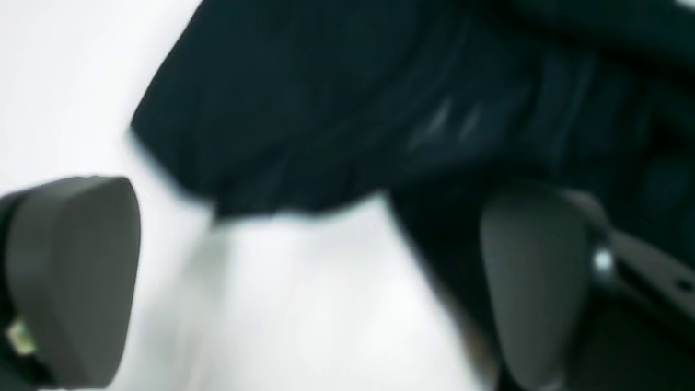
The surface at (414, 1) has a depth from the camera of 33.9 centimetres.
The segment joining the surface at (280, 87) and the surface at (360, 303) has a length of 13.3 centimetres.
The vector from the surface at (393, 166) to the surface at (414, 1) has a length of 11.6 centimetres.
